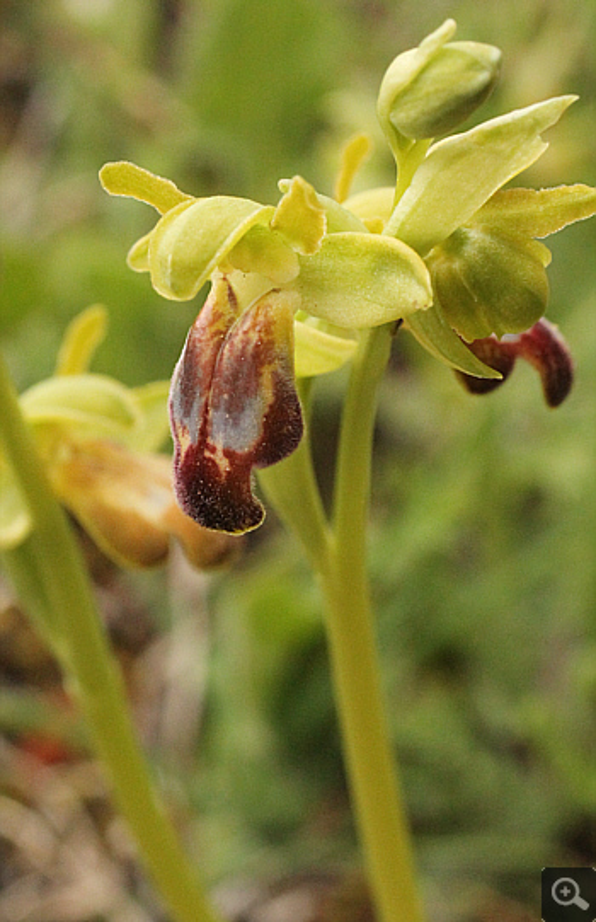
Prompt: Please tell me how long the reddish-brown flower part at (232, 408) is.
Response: About 14mm.

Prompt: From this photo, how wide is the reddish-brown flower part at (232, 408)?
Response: About 8mm.

